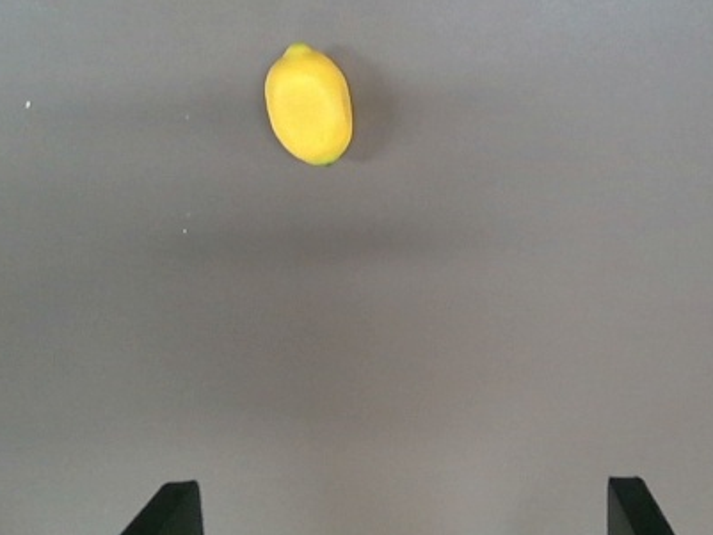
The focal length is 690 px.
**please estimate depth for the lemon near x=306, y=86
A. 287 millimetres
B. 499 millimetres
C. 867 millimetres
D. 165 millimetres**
B

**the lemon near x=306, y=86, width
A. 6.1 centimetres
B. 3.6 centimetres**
A

